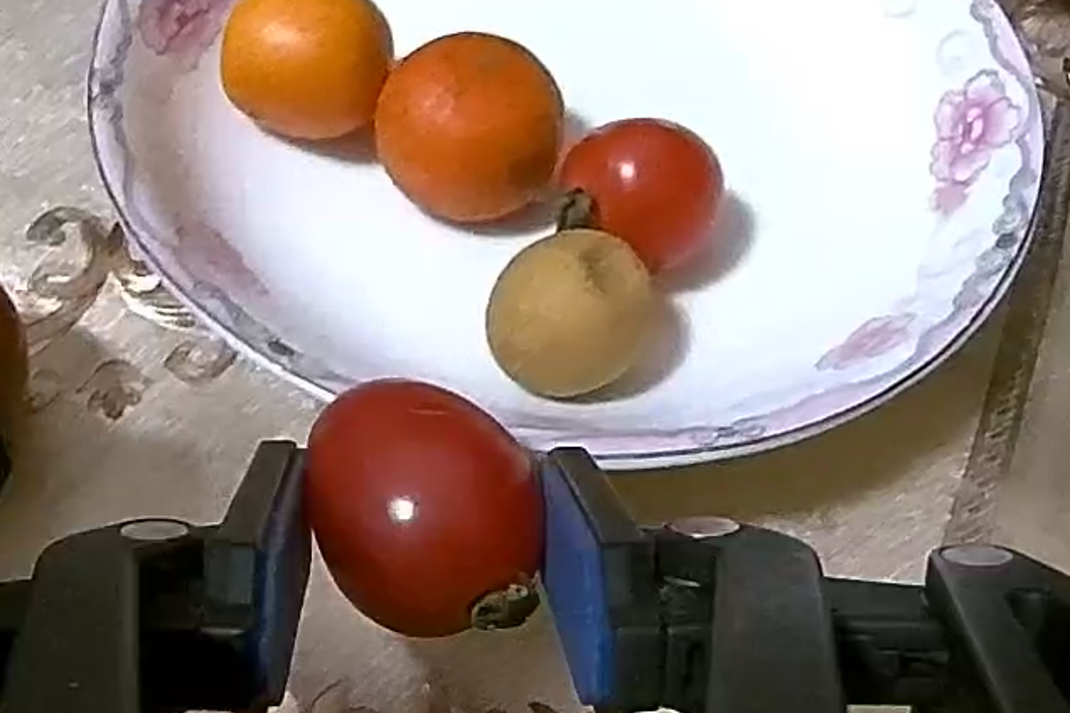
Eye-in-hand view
Operator: If they were exactly equal in size, which would fill less of the frame: the tan round fruit at (573, 312) or the small red tomato at (423, 503)?
Robot: the tan round fruit
Operator: Making a collage where they overlap and the real depth order is kept, which of the small red tomato at (423, 503) or the tan round fruit at (573, 312) goes behind?
Robot: the tan round fruit
